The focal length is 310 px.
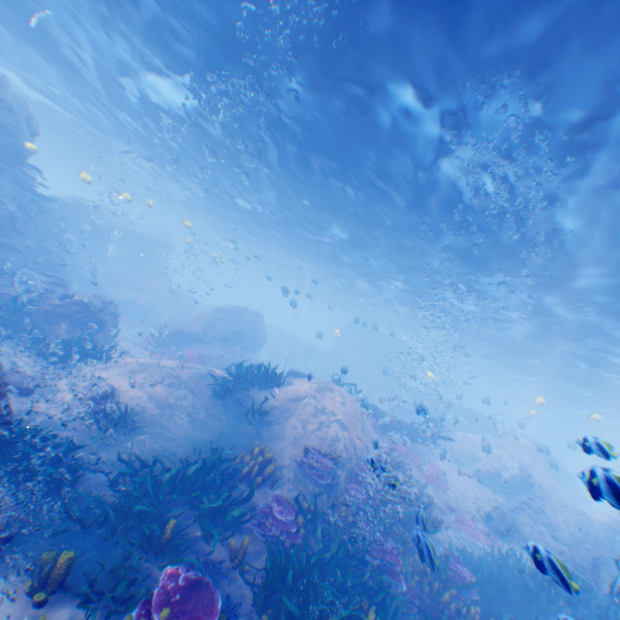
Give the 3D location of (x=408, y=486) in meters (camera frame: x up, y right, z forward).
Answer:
(-6.33, 3.52, 11.10)

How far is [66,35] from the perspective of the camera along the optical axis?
1412 cm

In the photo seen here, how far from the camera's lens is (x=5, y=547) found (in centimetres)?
455

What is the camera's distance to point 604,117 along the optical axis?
7.55m

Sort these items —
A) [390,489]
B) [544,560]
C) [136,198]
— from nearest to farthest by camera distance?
[544,560], [390,489], [136,198]

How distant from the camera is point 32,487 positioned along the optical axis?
582 centimetres

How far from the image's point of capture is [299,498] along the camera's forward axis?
851 centimetres

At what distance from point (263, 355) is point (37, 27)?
3165 centimetres

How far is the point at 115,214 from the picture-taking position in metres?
29.8

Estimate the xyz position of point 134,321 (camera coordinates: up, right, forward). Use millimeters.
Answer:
(-954, -15057, 26547)

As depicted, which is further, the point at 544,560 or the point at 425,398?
the point at 425,398

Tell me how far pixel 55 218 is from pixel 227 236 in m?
19.4

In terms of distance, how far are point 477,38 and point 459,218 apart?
7448 mm

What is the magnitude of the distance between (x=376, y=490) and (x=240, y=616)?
19.5 feet

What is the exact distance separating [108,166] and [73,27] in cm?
2076

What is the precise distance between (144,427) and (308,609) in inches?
242

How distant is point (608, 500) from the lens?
327 centimetres

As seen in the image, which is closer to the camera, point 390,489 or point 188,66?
point 390,489

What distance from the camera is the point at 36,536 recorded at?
4.99 metres

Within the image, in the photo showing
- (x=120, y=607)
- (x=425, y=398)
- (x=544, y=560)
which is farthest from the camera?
(x=425, y=398)

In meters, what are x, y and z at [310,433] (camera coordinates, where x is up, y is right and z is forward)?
(-4.28, 0.02, 10.73)

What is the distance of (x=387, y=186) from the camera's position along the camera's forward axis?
1394 cm

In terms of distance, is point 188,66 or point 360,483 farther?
point 188,66
